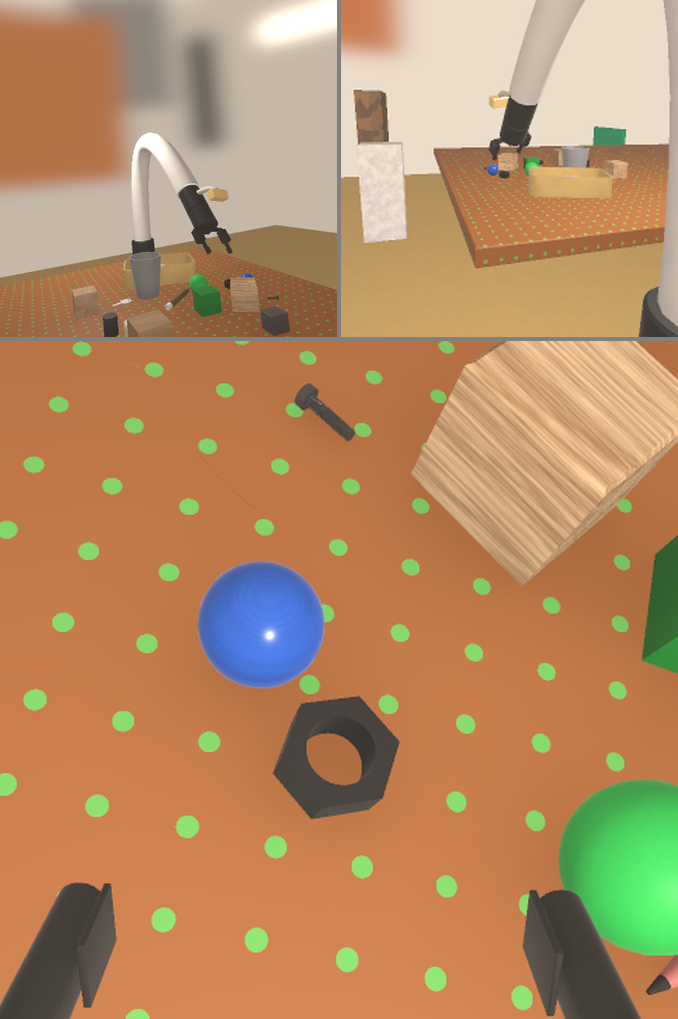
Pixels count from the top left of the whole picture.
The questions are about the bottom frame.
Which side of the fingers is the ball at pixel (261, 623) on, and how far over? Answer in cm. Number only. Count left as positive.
1.4
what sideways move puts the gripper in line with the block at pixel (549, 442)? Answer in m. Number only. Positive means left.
-0.055
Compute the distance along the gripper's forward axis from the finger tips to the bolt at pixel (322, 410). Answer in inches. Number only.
5.8
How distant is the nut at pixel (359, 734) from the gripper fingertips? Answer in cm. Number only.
7.9
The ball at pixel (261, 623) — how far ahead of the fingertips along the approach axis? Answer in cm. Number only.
7.0
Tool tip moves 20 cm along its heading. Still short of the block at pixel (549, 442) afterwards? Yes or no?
no
